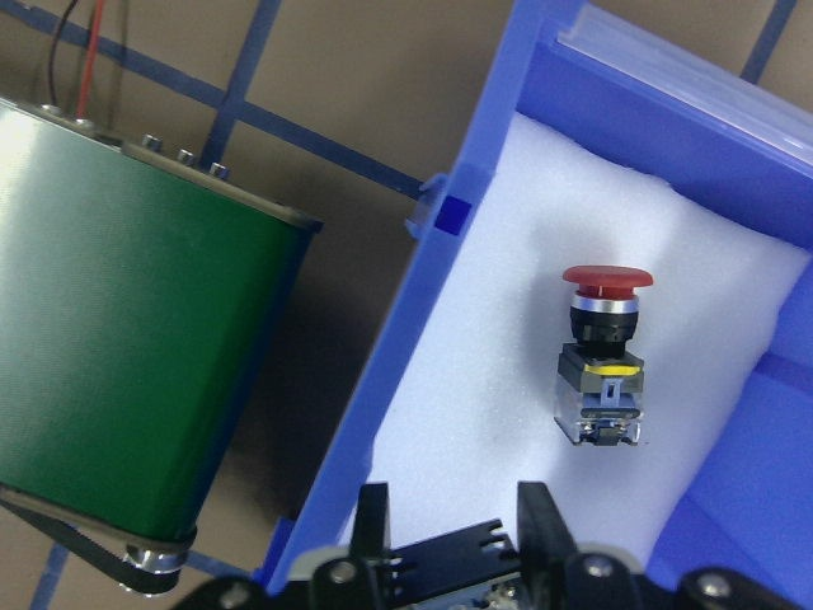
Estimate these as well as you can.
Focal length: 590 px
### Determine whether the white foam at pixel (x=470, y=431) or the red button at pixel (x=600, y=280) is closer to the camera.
red button

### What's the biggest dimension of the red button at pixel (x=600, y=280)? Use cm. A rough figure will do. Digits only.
3

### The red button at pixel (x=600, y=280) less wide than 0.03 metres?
yes

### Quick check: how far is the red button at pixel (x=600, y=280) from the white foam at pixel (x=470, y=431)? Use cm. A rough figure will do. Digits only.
10

